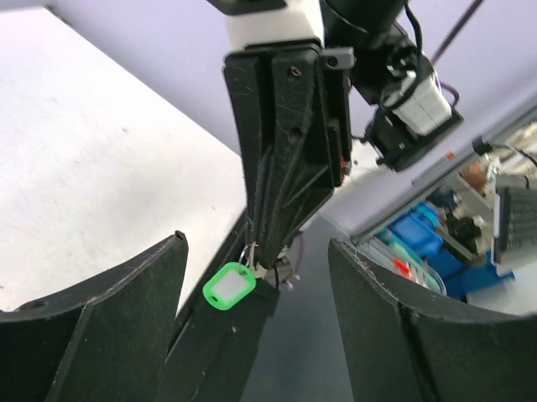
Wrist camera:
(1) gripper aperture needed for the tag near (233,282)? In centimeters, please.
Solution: Roughly 2.1 cm.
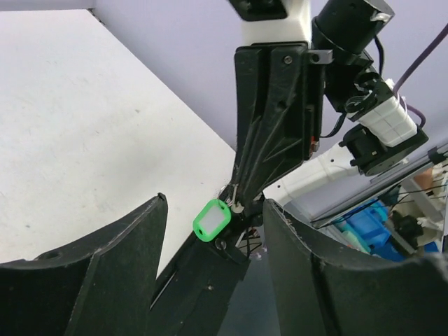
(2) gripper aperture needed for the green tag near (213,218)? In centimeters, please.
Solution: Roughly 2.0 cm.
